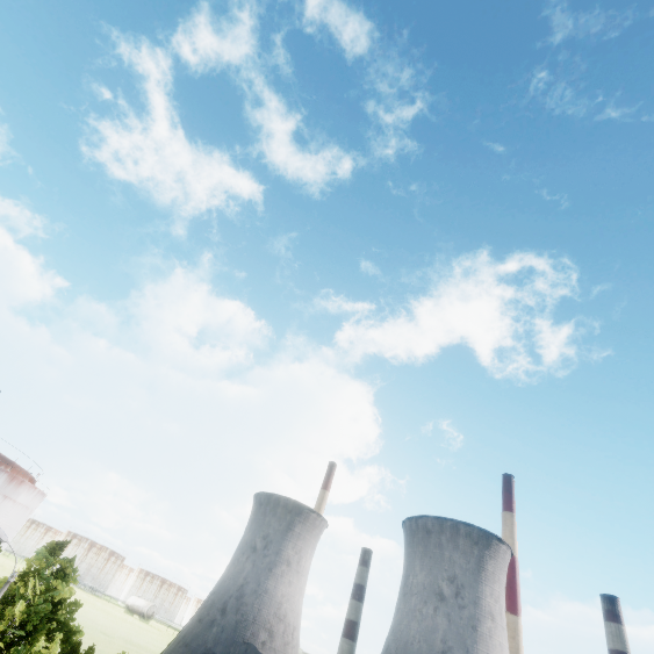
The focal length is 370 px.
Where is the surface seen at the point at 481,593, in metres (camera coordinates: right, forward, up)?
(30.67, 76.03, -53.11)

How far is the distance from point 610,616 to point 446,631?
29.9m

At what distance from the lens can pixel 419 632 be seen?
2846 inches

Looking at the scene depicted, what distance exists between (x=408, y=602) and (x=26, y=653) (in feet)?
249

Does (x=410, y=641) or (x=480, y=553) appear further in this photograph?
(x=480, y=553)

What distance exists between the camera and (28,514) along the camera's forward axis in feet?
190

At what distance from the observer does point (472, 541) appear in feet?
267

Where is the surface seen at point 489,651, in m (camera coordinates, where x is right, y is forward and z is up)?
(29.61, 69.90, -59.33)

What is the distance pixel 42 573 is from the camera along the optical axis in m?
23.4

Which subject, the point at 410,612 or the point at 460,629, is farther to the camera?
the point at 410,612

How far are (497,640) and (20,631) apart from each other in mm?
82437

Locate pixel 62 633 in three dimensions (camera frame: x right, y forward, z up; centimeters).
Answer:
(-1917, 2660, -2210)

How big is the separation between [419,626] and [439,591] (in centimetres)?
725

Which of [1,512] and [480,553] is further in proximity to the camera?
[480,553]

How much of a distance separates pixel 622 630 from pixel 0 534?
95.9 m

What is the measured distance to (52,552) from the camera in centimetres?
2476

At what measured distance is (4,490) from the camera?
178 feet

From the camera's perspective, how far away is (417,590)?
78454 millimetres

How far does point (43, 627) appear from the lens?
23.4m

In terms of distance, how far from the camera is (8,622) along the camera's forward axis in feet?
70.2

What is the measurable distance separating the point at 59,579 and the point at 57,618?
632 cm
